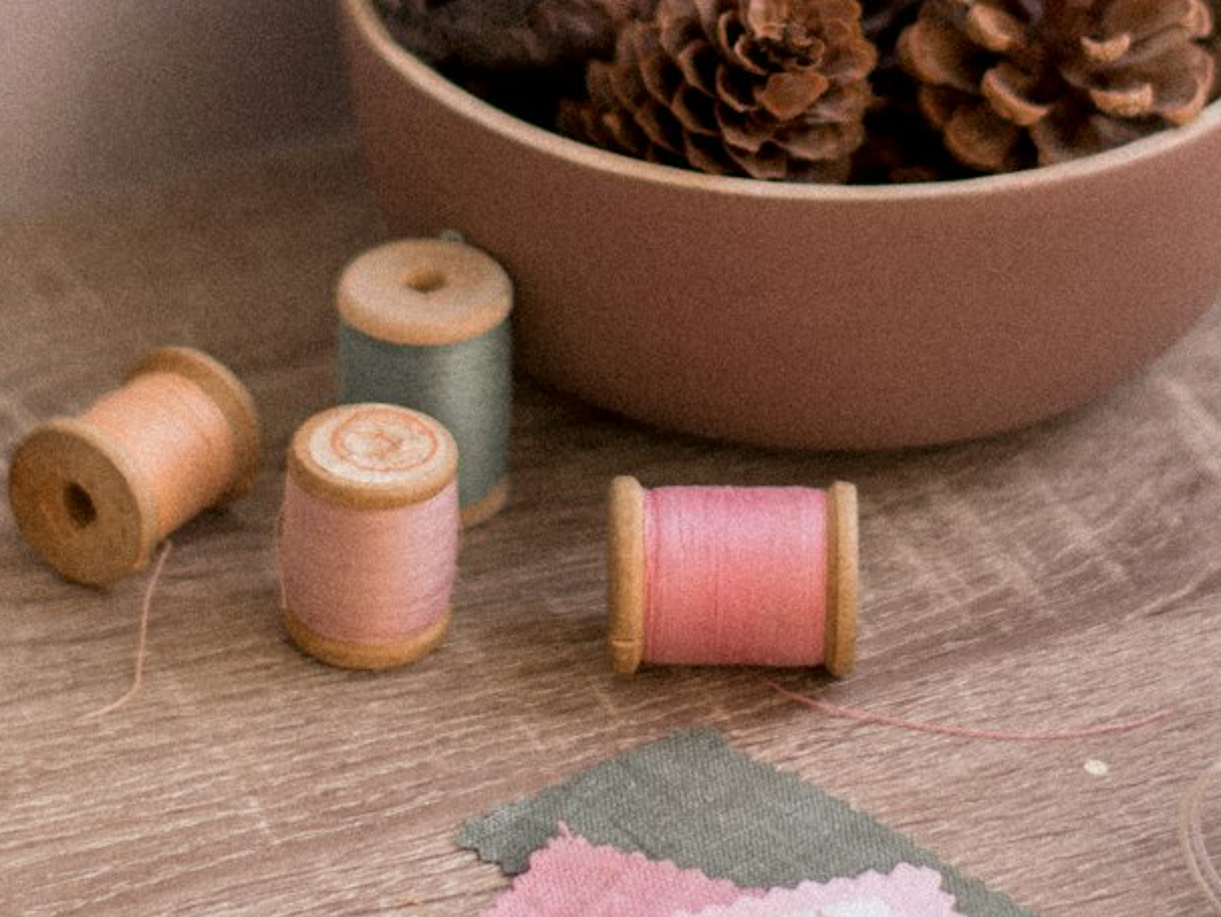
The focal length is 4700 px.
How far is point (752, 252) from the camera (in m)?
0.85
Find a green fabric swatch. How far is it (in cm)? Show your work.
Location: (722, 827)
Opposite edges: (464, 827), (1028, 909)
Apparent size = √((1028 - 464)² + (909 - 827)²) = 570 px
Physical size ≈ 9.7 cm
Distance from the camera = focal length × physical size / apparent size = 4700 × 9.7 / 570 = 80.0 cm
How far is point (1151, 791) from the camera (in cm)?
81.8
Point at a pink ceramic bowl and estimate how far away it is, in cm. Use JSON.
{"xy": [849, 254], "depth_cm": 84.7}
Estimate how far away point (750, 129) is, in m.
0.85
